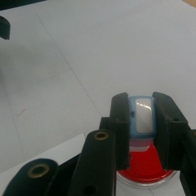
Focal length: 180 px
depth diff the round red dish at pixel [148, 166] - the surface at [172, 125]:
8.7 cm
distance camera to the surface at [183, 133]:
7.1 cm
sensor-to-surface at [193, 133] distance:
6.8 cm
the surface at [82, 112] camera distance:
22.0 cm
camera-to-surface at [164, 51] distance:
27.2 cm
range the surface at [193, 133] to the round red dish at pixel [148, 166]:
10.2 cm
